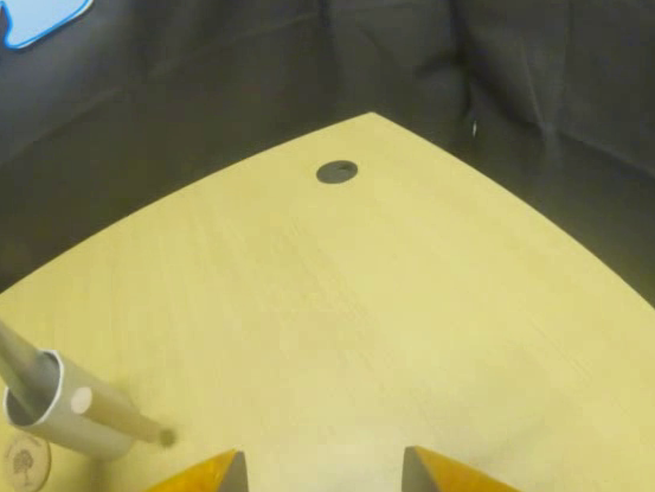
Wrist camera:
**Question:** I need to know if the point at 194,396 is closer than 60 cm to the camera.
**Answer:** yes

**Question:** I need to know if the point at 110,185 is closer than 130 cm to the camera.
**Answer:** yes

**Question:** I need to know if the point at 517,455 is closer than 40 cm to the camera.
**Answer:** yes

**Question:** I need to know if the point at 507,112 is closer than 90 cm to the camera.
**Answer:** yes

**Question:** I need to know if the point at 115,72 is closer than 19 cm to the camera.
**Answer:** no

**Question:** I need to know if the point at 474,475 is closer than 4 cm to the camera.
**Answer:** no

**Question:** Straight-line distance, the point at 110,185 to the point at 218,72?
**Answer:** 28 cm

**Question:** the depth at the point at 218,72?
**Answer:** 56 cm

